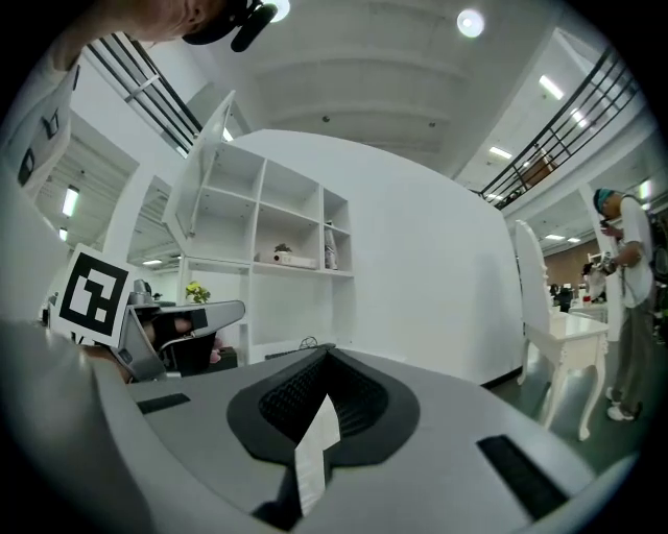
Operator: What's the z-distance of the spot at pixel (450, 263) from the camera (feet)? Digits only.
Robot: 4.1
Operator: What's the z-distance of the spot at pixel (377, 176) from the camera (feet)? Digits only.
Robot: 4.9
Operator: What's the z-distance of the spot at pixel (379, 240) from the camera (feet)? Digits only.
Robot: 4.1
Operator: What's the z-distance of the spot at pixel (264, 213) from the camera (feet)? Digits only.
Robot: 2.7
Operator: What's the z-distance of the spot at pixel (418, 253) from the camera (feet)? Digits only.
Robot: 4.1
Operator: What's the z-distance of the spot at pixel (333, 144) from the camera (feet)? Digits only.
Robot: 5.5
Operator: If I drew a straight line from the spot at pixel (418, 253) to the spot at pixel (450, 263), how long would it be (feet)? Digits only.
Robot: 1.2
